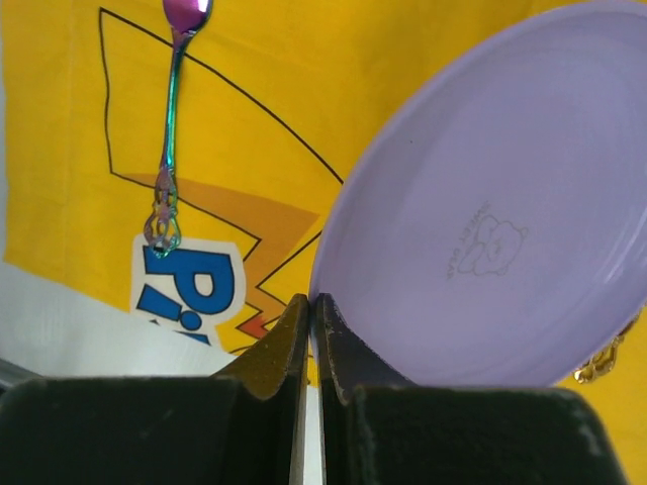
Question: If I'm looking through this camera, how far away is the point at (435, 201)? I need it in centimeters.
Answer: 15.1 cm

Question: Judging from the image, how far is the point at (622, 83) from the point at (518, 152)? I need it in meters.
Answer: 0.039 m

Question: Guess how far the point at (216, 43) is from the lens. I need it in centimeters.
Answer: 20.6 cm

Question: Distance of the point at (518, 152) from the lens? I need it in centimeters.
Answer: 14.7 cm

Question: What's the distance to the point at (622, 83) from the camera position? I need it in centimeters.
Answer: 13.6 cm

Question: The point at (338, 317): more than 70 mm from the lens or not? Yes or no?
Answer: yes

